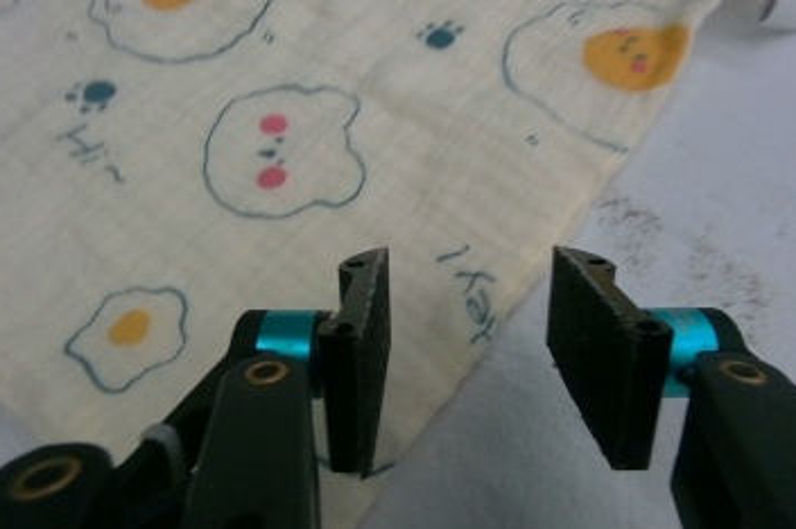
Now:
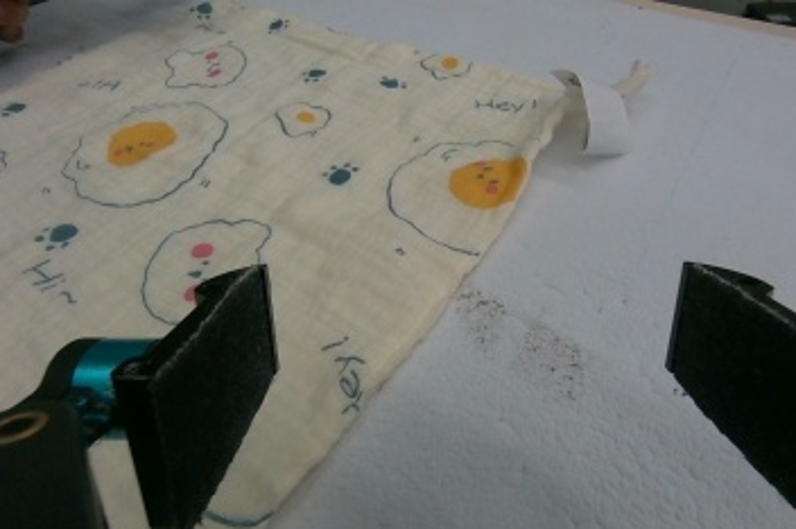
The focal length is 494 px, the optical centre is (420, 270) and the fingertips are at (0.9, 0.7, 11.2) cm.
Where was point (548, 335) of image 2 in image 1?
[718, 261]
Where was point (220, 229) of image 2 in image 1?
[294, 98]
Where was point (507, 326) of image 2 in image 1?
[665, 246]
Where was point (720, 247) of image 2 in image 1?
out of view
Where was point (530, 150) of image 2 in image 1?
[692, 16]
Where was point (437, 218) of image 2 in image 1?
[571, 99]
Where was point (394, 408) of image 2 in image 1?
[530, 339]
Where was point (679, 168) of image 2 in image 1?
out of view
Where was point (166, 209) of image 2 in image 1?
[223, 68]
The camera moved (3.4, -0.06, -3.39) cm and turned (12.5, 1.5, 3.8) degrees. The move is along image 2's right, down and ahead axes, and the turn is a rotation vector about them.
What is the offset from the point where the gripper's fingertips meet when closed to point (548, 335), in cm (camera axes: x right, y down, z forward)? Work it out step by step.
Same point in image 1: (718, 261)
Lens distortion: small
With the camera's turn undone = (718, 261) rotated by (-12.5, -1.5, -3.8) degrees = (707, 350)
Shift in x = 707 - 548 = 159 px
Pixels from centre = 707 - 420 = 287 px
Depth = (focal length * move right - pixels from centre * move ahead) / shift = (494 * 3.4 - 287 * (-3.39)) / 159 = (1679.6 - (-972.93)) / 159 = 2652.53 / 159 = 16.7 cm
Right of the camera = (x - centre x) * depth / focal length = (548 - 420) * 16.7 / 494 = 4.3 cm
Down from the camera = (y - centre y) * depth / focal length = (335 - 270) * 16.7 / 494 = 2.2 cm
Offset = (right, down, depth) - fingertips = (4.3, 2.2, 16.7) - (0.9, 0.7, 11.2) = (3.4, 1.5, 5.5) cm
Between the fingers? no
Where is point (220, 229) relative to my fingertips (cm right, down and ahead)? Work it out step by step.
Same point in image 1: (294, 98)
Lens distortion: small
With the camera's turn undone = (294, 98) rotated by (-12.5, -1.5, -3.8) degrees = (279, 220)
Shift in x = 279 - 220 = 59 px
Pixels from centre = 279 - 420 = -141 px
Depth = (focal length * move right - pixels from centre * move ahead) / shift = (494 * 3.4 - (-141) * (-3.39)) / 59 = (1679.6 - 477.99) / 59 = 1201.61 / 59 = 20.4 cm
Right of the camera = (x - centre x) * depth / focal length = (220 - 420) * 20.4 / 494 = -8.3 cm
Down from the camera = (y - centre y) * depth / focal length = (229 - 270) * 20.4 / 494 = -1.7 cm
Offset = (right, down, depth) - fingertips = (-8.3, -1.7, 20.4) - (0.9, 0.7, 11.2) = (-9.2, -2.4, 9.2) cm
Between the fingers? no
